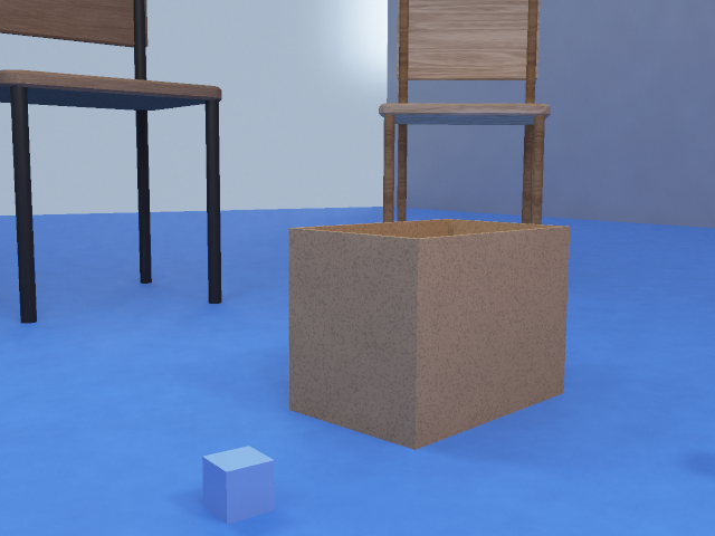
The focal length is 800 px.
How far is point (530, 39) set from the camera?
7.633 feet

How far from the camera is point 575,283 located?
2086 millimetres

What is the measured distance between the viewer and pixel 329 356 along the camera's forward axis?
91.0 cm

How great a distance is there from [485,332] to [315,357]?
0.198m

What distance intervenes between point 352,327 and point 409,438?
0.444 feet

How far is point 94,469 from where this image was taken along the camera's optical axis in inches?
30.65

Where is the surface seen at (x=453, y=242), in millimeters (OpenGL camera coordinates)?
(101, 27, -843)

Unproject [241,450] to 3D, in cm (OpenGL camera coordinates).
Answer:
(-10.0, -15.9, -70.1)

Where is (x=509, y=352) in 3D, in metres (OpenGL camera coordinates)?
(0.181, -0.100, -0.939)

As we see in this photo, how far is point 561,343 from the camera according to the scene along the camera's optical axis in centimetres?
102.4

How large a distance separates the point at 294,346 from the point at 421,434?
0.202m

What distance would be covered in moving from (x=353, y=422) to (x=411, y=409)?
91 mm

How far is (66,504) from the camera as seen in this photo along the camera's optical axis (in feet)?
2.293

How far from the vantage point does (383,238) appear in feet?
2.740

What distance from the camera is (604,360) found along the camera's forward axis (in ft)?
4.017

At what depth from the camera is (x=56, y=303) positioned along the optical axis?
68.29 inches

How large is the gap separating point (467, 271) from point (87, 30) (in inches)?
55.03
